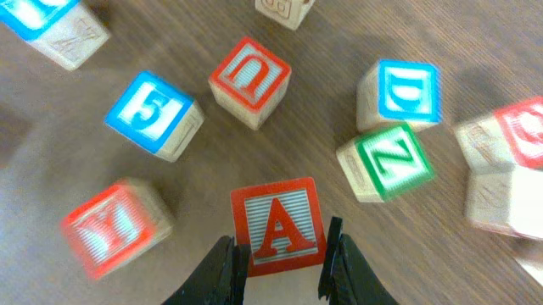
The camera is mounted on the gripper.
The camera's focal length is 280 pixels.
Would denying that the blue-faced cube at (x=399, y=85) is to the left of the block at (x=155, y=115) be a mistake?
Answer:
no
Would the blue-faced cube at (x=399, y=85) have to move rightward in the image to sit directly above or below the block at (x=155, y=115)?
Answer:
no
